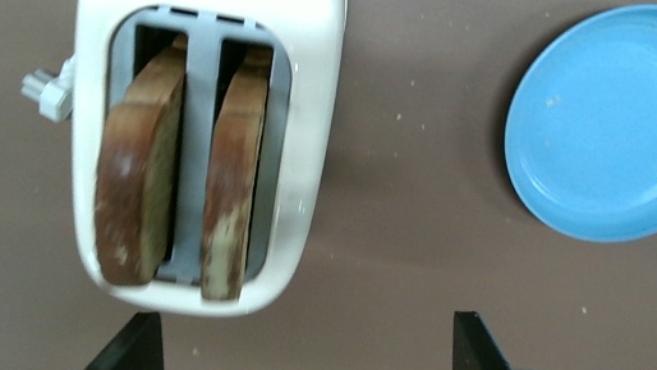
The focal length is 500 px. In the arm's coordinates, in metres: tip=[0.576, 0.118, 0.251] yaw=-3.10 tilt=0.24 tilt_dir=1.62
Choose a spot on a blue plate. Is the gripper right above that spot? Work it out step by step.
Blue plate: pixel (626, 115)
Where the gripper would land: (319, 187)
Gap right in the picture ≈ 0.247 m
Gap up in the picture ≈ -0.009 m (measured in the arm's xy plane; from this camera angle, the point appears above the landing spot)
Picture right, in the arm's axes = (cos(yaw), sin(yaw)) = (cos(-3.10), sin(-3.10)) = (-0.999, -0.042)
Picture up, in the arm's axes = (-sin(yaw), cos(yaw)) = (0.042, -0.999)
Move = gap right × picture right + gap up × picture up = 0.247 × (-0.999, -0.042) + (-0.009) × (0.042, -0.999) = (-0.247, -0.001) m
New position = tip + move = (0.576, 0.118) + (-0.247, -0.001) = (0.329, 0.117) m
Length of the move = √((-0.247)² + (-0.001)²) = 0.247 m
Lined up (within 0.02 m)? 0.247 ≥ 0.02, so no
